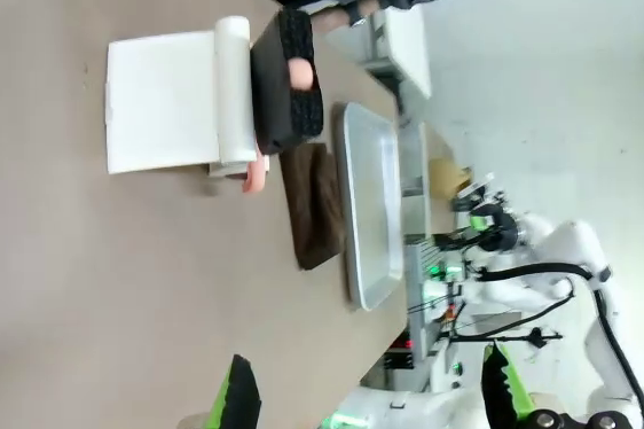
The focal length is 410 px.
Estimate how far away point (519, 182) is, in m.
3.859
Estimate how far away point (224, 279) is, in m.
0.396
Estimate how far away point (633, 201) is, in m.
3.317
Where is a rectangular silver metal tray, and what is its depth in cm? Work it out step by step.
Pixel: (367, 151)
Endpoints: (364, 107), (377, 305)
Span in pixels = sqrt((377 - 364)^2 + (305 - 107)^2) = 198 px
Physical span: about 37.3 cm
Distance from the camera = focal length * physical span / span in pixels = 410 * 37.3 / 198 = 77.2 cm
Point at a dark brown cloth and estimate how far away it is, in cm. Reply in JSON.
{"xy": [308, 165], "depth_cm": 55.3}
